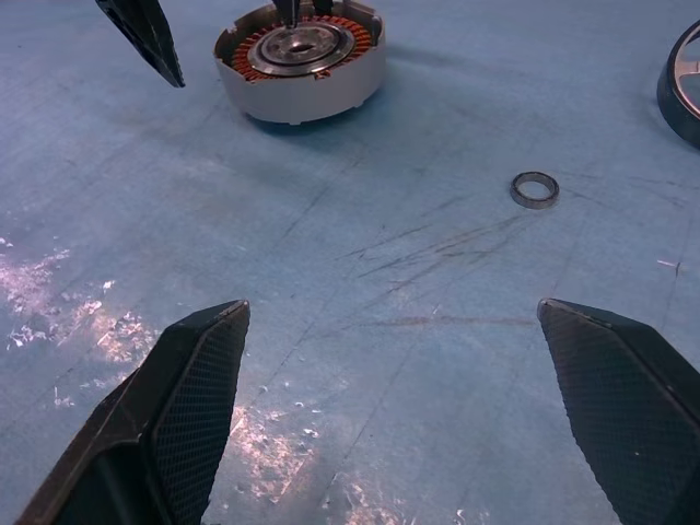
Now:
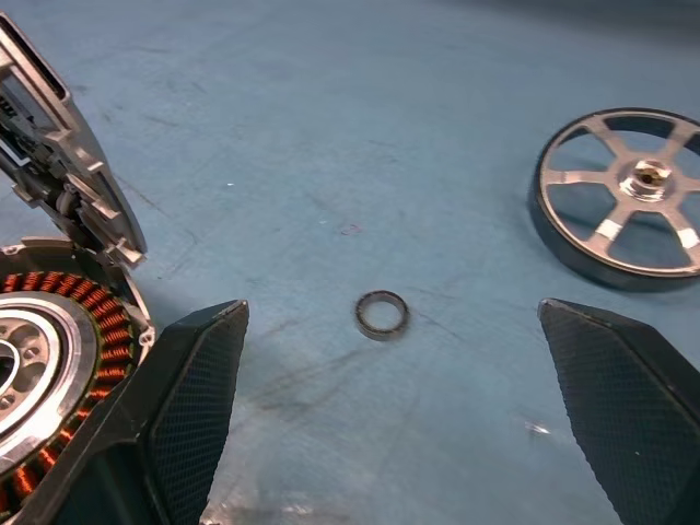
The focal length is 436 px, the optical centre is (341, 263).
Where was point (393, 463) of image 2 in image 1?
[561, 289]
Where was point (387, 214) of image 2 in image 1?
[524, 117]
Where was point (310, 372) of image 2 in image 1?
[481, 231]
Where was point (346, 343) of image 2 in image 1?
[507, 211]
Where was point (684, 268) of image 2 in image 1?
out of view
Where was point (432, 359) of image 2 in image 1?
[582, 220]
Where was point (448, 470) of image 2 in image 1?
[608, 294]
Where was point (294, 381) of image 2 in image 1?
[470, 237]
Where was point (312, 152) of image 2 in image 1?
[446, 72]
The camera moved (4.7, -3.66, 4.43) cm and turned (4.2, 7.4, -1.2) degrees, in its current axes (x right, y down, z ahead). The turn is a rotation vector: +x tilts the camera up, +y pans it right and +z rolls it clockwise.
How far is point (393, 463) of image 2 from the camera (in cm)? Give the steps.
Match in image 1: (561, 289)
Lens distortion: small
With the camera's turn undone = (561, 289) rotated by (-4.2, -7.4, 1.2) degrees = (495, 323)
Shift in y = 323 - 463 = -140 px
Pixels from centre = 323 - 263 = 60 px
Depth = (focal length × move down - pixels from centre × move ahead) / shift = (436 × (-3.66) - 60 × 4.43) / (-140) = (-1595.76 - 265.8) / (-140) = -1861.56 / (-140) = 13.3 cm
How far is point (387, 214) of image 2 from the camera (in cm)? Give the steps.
Match in image 1: (524, 117)
Lens distortion: small
With the camera's turn undone = (524, 117) rotated by (-4.2, -7.4, 1.2) degrees = (460, 160)
Shift in x = 460 - 387 = 73 px
Pixels from centre = 460 - 341 = 119 px
Depth = (focal length × move right - pixels from centre × move ahead) / shift = (436 × 4.7 - 119 × 4.43) / 73 = (2049.2 - 527.17) / 73 = 1522.03 / 73 = 20.8 cm
